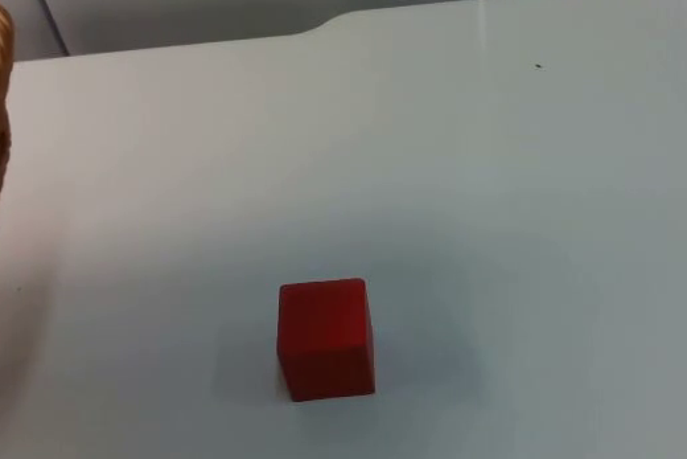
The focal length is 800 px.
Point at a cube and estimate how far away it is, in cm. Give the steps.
Location: (324, 348)
Edges: (319, 282), (329, 397)
Size in the image = sqrt((329 - 319)^2 + (397 - 282)^2) = 115 px
Physical size ≈ 6.6 cm
Depth = focal length * physical size / size in the image = 800 * 6.6 / 115 = 45.9 cm
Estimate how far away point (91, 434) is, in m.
0.46
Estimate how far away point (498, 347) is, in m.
0.48
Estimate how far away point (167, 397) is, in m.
0.48
